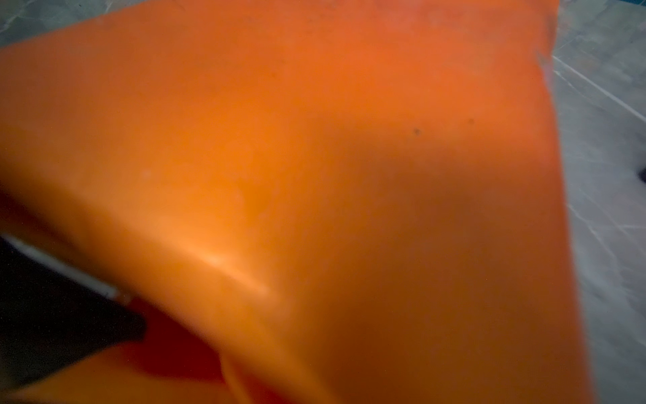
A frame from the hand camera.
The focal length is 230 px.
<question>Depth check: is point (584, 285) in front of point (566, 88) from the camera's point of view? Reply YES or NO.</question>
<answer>YES</answer>
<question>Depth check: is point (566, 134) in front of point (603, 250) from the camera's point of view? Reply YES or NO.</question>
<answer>NO</answer>
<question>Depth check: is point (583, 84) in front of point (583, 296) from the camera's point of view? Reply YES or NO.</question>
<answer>NO</answer>
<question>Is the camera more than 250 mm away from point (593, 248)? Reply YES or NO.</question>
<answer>NO</answer>
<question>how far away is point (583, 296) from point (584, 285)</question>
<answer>6 mm</answer>
